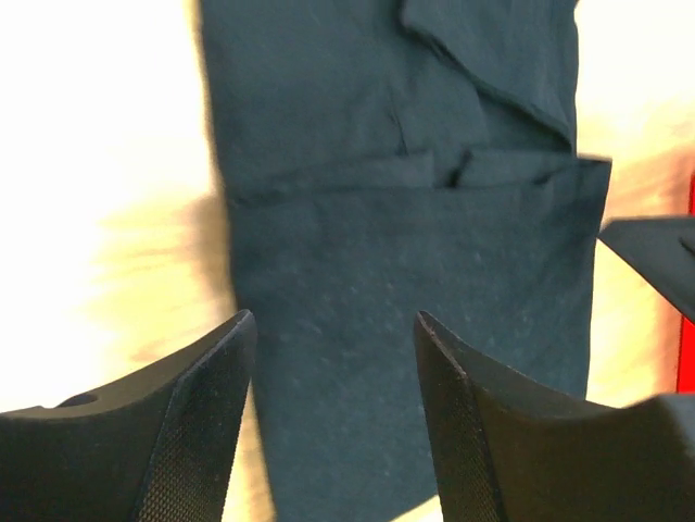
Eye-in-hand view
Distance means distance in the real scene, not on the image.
Question: The spot at x=641, y=233 and the spot at x=501, y=368: distance?
Answer: 0.165 meters

Question: Camera-to-spot at x=269, y=61 range?
Answer: 0.190 meters

Question: Point to the black cloth, then give the depth in metres.
Answer: x=413, y=250, 0.244 meters

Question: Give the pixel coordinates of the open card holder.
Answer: The camera can't see the open card holder from here.

